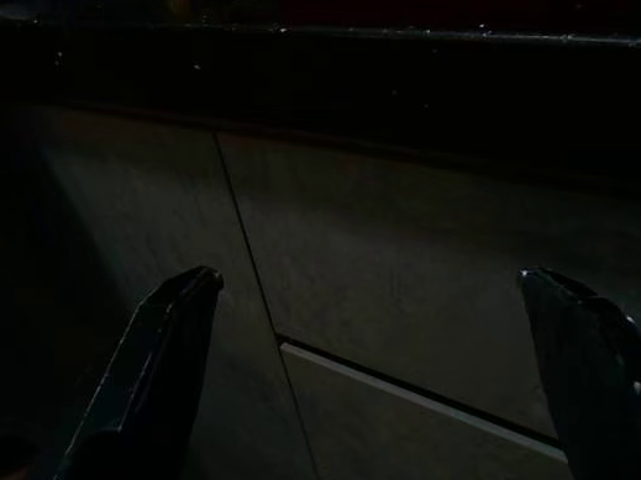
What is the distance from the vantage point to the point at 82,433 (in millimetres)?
64

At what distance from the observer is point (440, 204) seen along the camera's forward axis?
22.4 cm

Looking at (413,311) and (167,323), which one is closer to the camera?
(167,323)

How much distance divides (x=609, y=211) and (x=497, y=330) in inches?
3.70

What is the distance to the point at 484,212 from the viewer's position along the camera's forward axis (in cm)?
21.4

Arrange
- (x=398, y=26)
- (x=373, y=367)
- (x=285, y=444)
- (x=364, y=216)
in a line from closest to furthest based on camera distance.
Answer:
(x=398, y=26) → (x=364, y=216) → (x=373, y=367) → (x=285, y=444)

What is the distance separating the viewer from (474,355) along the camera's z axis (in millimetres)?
278

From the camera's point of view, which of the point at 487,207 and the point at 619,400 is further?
the point at 487,207

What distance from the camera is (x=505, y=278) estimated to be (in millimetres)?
230

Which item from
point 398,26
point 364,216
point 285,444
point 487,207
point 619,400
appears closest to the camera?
point 619,400

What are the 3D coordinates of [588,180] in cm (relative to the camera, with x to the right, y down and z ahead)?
(9.5, -2.1, 17.4)

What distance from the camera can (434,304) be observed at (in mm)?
269

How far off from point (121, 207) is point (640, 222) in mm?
346

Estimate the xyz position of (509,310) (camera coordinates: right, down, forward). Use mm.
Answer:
(91, 34, 242)

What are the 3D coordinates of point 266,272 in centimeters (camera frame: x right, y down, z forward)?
(-3.6, 2.1, 34.2)

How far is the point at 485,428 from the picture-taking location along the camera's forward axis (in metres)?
0.317

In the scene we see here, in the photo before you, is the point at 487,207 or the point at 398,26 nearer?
the point at 398,26

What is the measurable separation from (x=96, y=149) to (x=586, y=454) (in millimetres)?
357

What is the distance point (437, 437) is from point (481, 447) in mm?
32

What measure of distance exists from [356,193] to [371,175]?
16mm

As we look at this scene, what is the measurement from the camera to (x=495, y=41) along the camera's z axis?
0.497 ft

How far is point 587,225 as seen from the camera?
19.1cm

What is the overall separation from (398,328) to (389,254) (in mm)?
59
